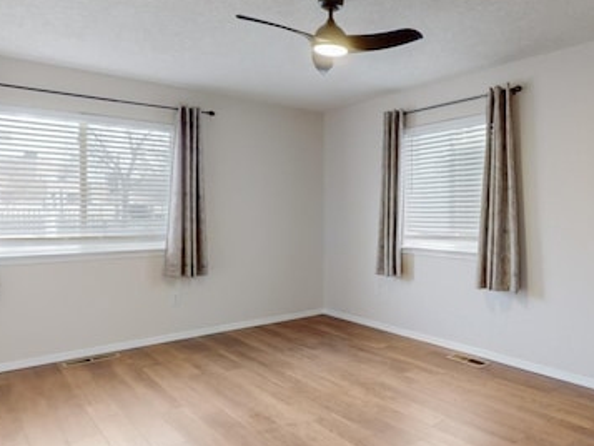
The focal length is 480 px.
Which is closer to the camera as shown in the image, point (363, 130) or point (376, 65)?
point (376, 65)

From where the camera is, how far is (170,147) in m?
4.98

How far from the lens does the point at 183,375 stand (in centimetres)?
397

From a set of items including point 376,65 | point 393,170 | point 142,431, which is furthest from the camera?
point 393,170

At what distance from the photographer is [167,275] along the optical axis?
16.2ft

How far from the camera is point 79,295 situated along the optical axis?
14.9ft

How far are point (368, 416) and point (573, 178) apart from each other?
7.61 feet

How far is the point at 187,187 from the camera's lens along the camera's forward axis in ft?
16.0

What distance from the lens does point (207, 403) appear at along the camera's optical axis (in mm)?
3401

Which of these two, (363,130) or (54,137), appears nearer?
(54,137)

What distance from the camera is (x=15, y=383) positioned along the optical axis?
3918 millimetres

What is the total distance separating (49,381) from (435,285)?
11.0ft

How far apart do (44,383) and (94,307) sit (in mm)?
853

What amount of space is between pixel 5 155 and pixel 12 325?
139cm

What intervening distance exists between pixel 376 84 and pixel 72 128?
2820 mm

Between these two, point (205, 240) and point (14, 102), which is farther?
point (205, 240)

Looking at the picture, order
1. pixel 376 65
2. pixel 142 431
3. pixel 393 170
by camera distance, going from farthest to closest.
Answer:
pixel 393 170 > pixel 376 65 > pixel 142 431

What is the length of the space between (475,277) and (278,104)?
2948mm

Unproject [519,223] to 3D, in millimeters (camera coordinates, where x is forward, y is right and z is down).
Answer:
(3810, 1844, 6)

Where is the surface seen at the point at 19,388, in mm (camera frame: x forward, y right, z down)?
(3806, -1999, 1202)

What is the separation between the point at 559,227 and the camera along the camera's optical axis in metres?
3.59

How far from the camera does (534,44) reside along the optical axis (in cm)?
344

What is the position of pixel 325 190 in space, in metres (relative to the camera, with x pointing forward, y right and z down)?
(6.11, 0.38, -0.42)
